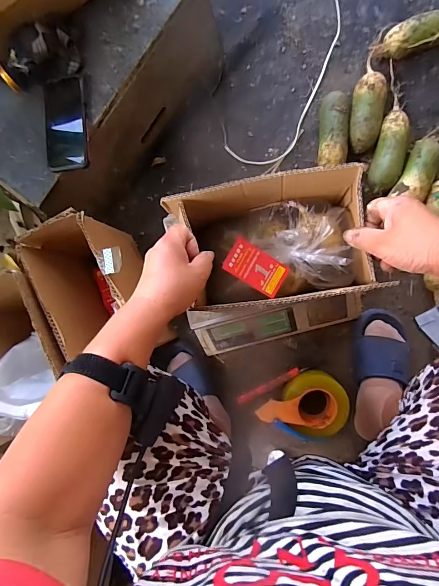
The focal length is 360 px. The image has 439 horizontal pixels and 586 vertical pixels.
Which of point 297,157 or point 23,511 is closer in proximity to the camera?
point 23,511

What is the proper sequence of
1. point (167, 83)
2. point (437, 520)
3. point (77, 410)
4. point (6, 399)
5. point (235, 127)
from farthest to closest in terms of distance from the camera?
point (235, 127)
point (167, 83)
point (6, 399)
point (437, 520)
point (77, 410)

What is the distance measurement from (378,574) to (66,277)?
0.659 meters

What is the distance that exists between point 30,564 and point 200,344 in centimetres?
51.9

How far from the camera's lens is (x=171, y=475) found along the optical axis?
0.390 m

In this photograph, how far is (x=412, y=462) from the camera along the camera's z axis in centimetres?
39.0

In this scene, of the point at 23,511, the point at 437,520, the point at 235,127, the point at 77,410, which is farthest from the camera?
the point at 235,127

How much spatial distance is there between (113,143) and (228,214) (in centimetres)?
31.8

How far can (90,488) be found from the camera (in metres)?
0.288

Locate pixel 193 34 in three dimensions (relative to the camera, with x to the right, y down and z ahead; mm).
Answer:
(-48, -481, 661)

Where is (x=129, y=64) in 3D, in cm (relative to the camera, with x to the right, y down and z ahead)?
(-15.5, -39.3, 61.3)

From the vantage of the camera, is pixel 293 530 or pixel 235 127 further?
pixel 235 127

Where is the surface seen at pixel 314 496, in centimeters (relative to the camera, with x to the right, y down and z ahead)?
(10.0, 21.4, 37.3)

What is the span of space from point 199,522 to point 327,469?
0.164 meters

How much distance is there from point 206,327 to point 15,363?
1.218 feet

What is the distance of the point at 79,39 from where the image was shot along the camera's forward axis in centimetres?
62.9

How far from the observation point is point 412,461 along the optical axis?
1.283 ft

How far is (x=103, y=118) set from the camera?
63.0cm

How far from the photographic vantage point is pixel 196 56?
695mm

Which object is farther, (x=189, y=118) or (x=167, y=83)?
(x=189, y=118)

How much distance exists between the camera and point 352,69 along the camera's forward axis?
74.0 centimetres

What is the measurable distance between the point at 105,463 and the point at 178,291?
0.171m

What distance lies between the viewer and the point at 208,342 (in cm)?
73.6
